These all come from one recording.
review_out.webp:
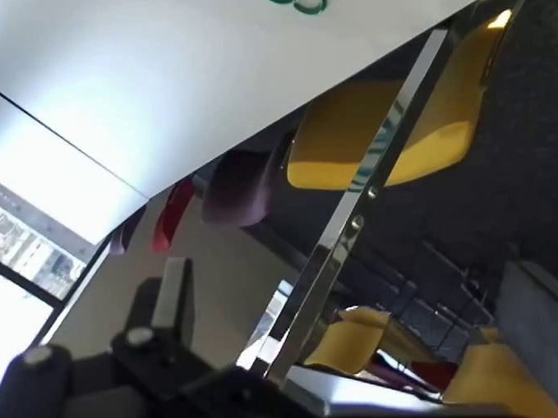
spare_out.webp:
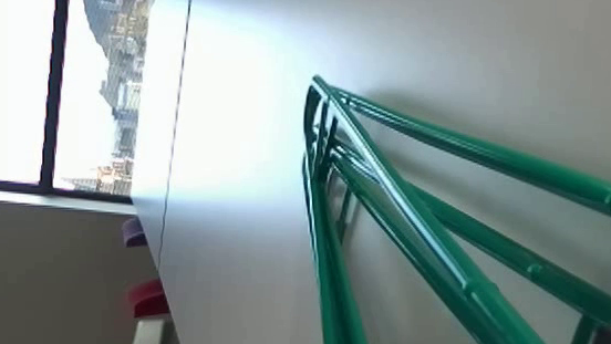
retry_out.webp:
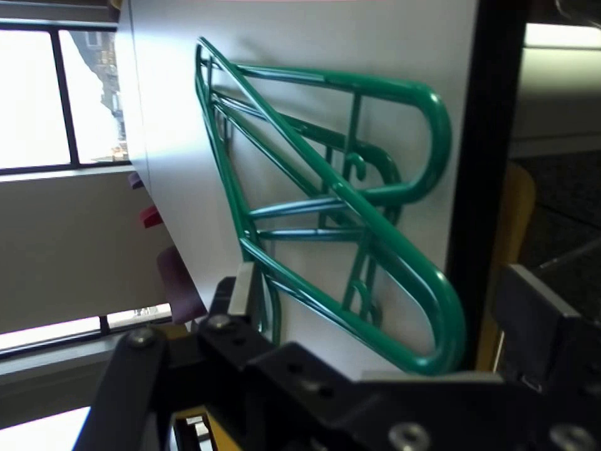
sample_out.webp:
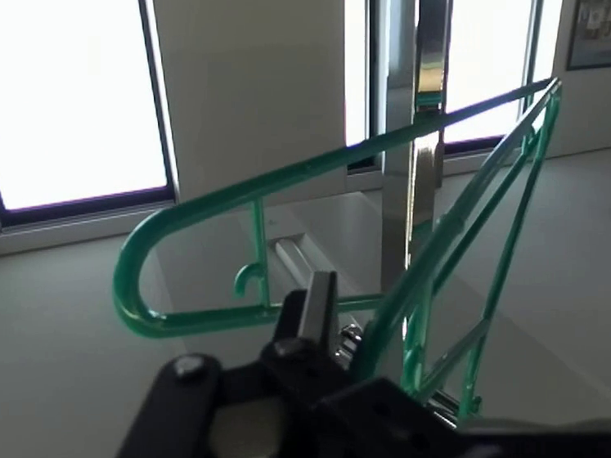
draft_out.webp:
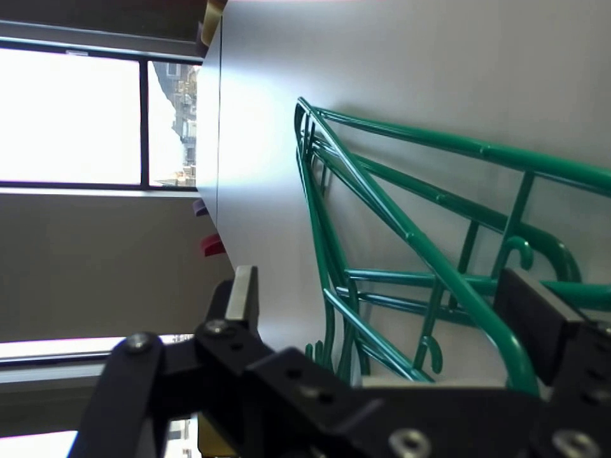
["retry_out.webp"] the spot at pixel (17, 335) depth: 3.42 meters
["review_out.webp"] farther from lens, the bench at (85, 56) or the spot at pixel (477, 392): the spot at pixel (477, 392)
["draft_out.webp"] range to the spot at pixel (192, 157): 3.51 meters
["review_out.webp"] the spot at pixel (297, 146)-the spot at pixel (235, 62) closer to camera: the spot at pixel (235, 62)
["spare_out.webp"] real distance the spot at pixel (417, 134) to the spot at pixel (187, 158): 1.00 meters
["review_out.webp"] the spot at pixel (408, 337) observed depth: 2.81 meters
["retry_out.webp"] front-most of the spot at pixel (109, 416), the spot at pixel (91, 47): the spot at pixel (109, 416)
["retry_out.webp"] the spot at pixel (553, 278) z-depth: 0.94 meters
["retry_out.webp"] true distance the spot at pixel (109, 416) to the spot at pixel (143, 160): 1.75 meters
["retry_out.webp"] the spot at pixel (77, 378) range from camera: 3.39 meters
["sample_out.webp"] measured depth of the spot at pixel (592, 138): 4.76 meters
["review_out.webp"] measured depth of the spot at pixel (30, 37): 1.28 meters
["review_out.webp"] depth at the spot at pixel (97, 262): 3.55 meters
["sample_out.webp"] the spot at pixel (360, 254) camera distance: 2.32 meters
